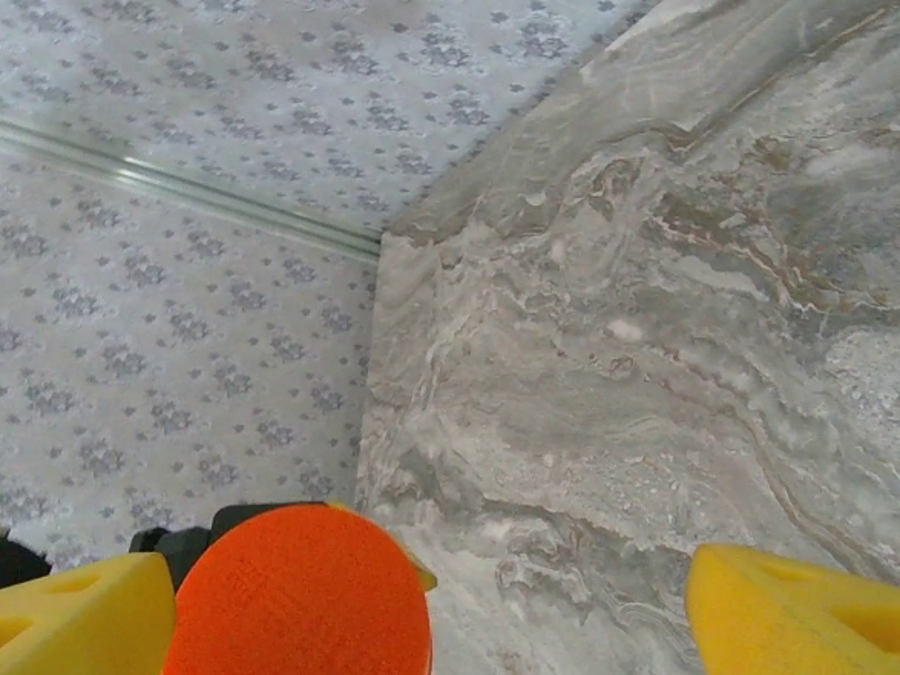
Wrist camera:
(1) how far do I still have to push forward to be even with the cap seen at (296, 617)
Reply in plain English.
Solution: Measured along the approach axis, the fingertips are short of the cap seen at (296, 617) by 1.6 centimetres.
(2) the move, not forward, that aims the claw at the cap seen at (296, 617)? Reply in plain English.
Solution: Depth aside, aligning with the cap seen at (296, 617) needs a move of 2.6 centimetres left and 2.7 centimetres down.
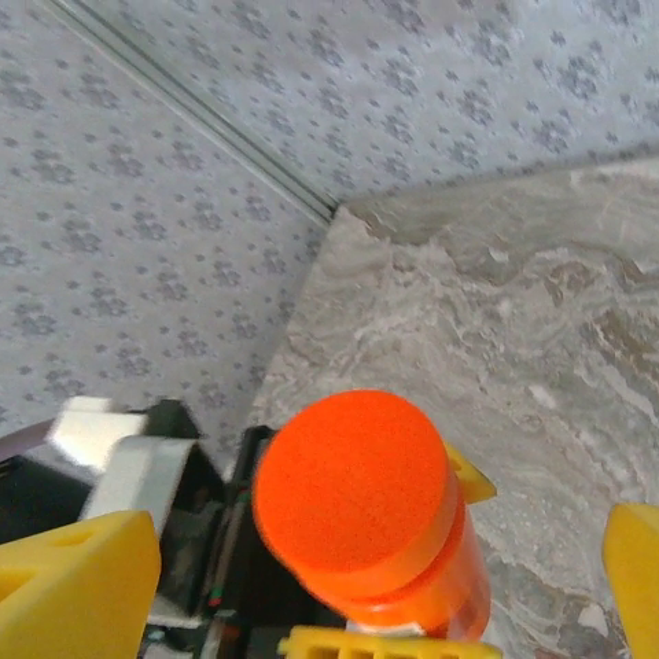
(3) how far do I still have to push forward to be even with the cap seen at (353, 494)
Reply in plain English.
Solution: Measured along the approach axis, the fingertips are short of the cap seen at (353, 494) by 2.9 centimetres.
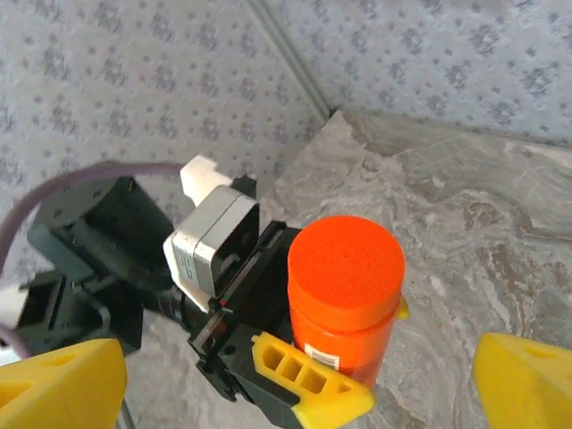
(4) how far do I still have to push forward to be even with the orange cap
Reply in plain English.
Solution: Measured along the approach axis, the fingertips are short of the orange cap by 6.8 centimetres.
